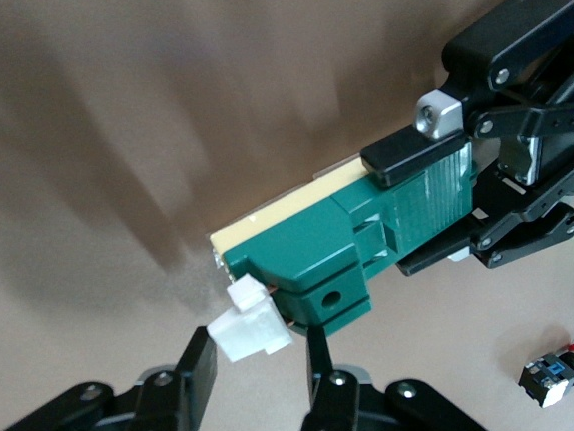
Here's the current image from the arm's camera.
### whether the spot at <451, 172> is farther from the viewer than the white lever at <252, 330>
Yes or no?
yes

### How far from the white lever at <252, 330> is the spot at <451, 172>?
108 millimetres

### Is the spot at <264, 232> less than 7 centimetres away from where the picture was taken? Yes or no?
no

